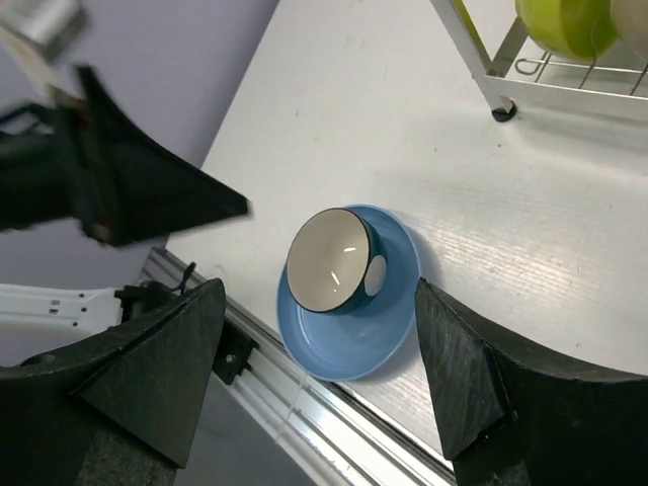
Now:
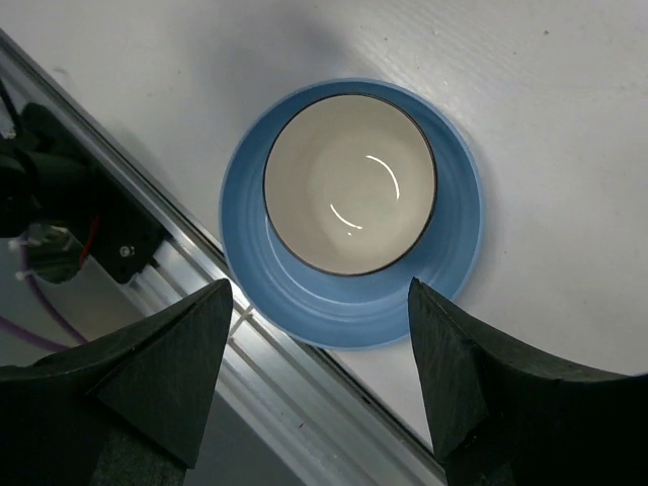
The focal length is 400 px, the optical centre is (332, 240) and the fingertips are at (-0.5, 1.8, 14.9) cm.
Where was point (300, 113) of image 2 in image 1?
[303, 228]
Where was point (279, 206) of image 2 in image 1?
[299, 284]
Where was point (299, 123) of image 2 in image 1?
[305, 234]
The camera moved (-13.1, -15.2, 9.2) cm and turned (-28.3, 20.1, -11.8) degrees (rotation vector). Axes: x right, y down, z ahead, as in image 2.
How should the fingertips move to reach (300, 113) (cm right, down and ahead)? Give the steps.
Same point in image 1: (303, 228)
Lens distortion: small
Without the rotation = (303, 228) rotated by (28.3, -20.1, 11.8) degrees = (160, -31)
Parallax in y = -31 − 113 = -144 px
Pixels from centre = -31 − 240 = -271 px
Depth = (focal length × move down − pixels from centre × move ahead) ÷ parallax = (400 × (-15.2) − (-271) × 9.2) ÷ (-144) = (-6080 − (-2493.2)) ÷ (-144) = -3586.8 ÷ (-144) = 24.9 cm
Right of the camera = (x − centre x) × depth ÷ focal length = (300 − 332) × 24.9 ÷ 400 = -2.0 cm
Down from the camera = (y − centre y) × depth ÷ focal length = (113 − 240) × 24.9 ÷ 400 = -7.9 cm
From the fingertips = (right, down, depth) − fingertips = (-2.0, -7.9, 24.9) − (-0.5, 1.8, 14.9) = (-1.5, -9.7, 10.0) cm
Is that point where the fingertips would close? no
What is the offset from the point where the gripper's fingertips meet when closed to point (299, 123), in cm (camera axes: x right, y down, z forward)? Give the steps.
Same point in image 1: (305, 234)
Lens distortion: small
Without the rotation = (305, 234) rotated by (28.3, -20.1, 11.8) degrees = (162, -21)
Parallax in y = -21 − 123 = -144 px
Pixels from centre = -21 − 240 = -261 px
Depth = (focal length × move down − pixels from centre × move ahead) ÷ parallax = (400 × (-15.2) − (-261) × 9.2) ÷ (-144) = (-6080 − (-2401.2)) ÷ (-144) = -3678.8 ÷ (-144) = 25.5 cm
Right of the camera = (x − centre x) × depth ÷ focal length = (299 − 332) × 25.5 ÷ 400 = -2.1 cm
Down from the camera = (y − centre y) × depth ÷ focal length = (123 − 240) × 25.5 ÷ 400 = -7.5 cm
From the fingertips = (right, down, depth) − fingertips = (-2.1, -7.5, 25.5) − (-0.5, 1.8, 14.9) = (-1.6, -9.3, 10.6) cm
Is that point where the fingertips would close? no
